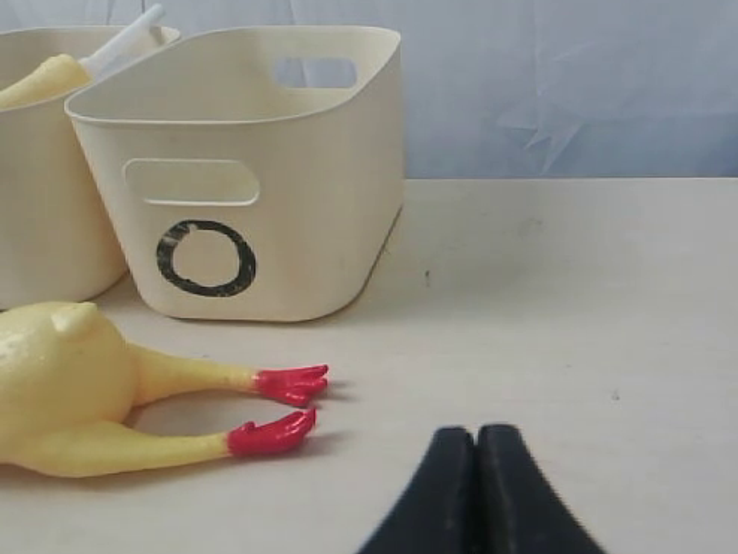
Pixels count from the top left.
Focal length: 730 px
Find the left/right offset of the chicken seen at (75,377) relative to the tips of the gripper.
7.6 inches to the left.
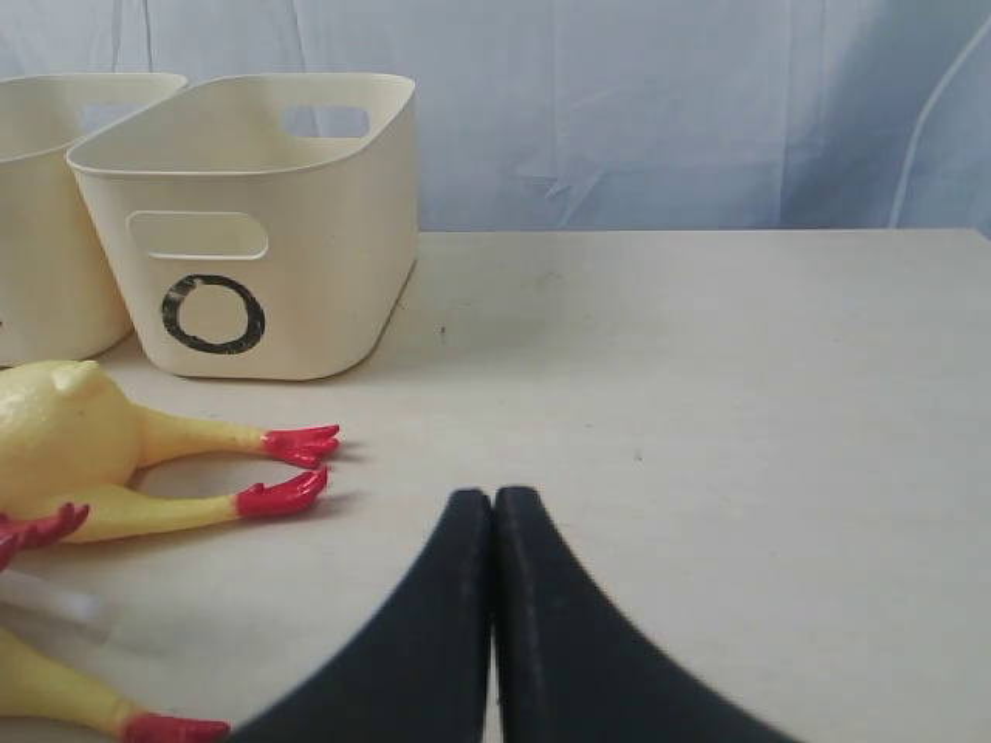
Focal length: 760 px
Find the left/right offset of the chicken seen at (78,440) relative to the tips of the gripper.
7.6 inches to the left.
